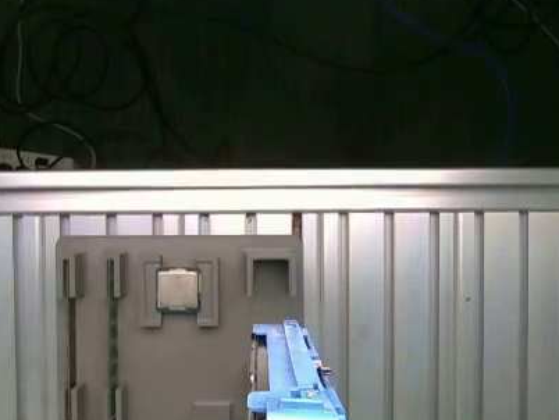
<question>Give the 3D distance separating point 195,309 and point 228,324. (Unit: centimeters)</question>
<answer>3.2 cm</answer>
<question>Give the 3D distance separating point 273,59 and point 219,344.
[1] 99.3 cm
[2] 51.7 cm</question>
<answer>[1]</answer>
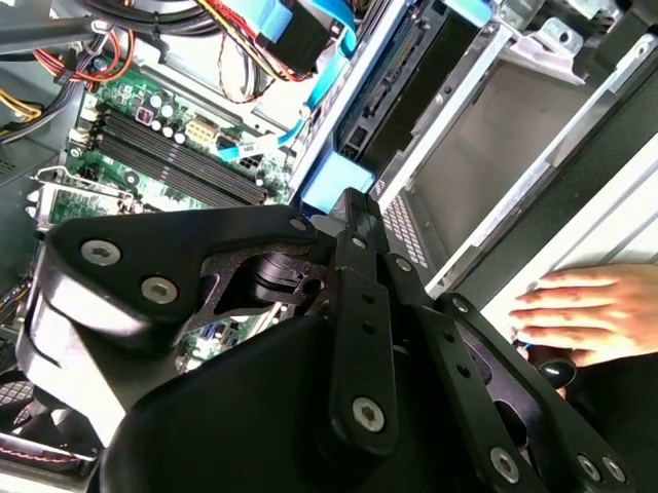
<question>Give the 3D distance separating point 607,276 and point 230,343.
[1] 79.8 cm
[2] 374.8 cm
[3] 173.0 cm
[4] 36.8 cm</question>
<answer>[4]</answer>
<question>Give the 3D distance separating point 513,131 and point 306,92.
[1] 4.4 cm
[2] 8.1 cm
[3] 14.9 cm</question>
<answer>[3]</answer>
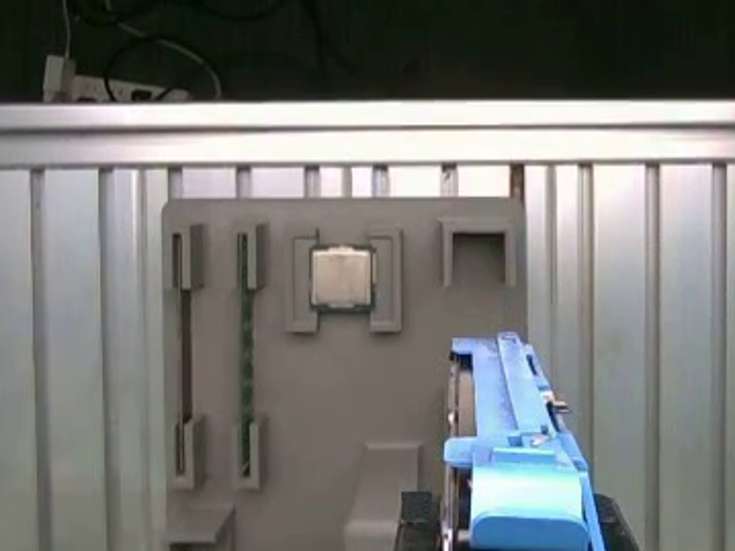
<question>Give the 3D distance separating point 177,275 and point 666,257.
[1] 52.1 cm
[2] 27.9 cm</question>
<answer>[2]</answer>
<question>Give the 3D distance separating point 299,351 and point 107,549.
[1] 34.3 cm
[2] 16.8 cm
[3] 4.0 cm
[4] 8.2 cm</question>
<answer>[2]</answer>
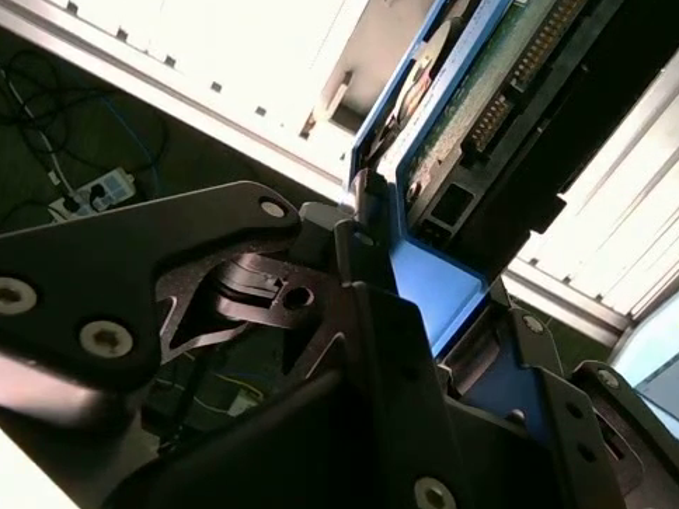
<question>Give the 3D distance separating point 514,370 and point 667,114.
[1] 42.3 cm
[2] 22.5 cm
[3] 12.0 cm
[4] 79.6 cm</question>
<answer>[1]</answer>
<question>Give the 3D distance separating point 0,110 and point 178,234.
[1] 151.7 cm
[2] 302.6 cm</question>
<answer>[1]</answer>
